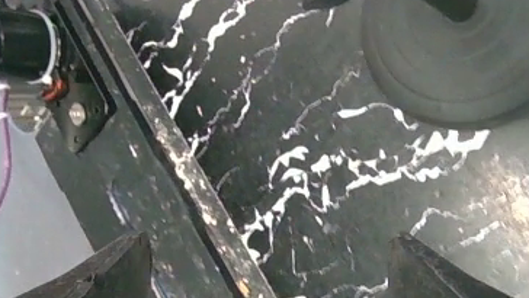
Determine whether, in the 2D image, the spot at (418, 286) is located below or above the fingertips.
below
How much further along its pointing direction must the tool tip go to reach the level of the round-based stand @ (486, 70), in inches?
5.3 in
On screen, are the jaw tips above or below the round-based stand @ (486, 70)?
below
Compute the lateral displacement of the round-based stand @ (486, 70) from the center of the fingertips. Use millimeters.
105 mm to the right
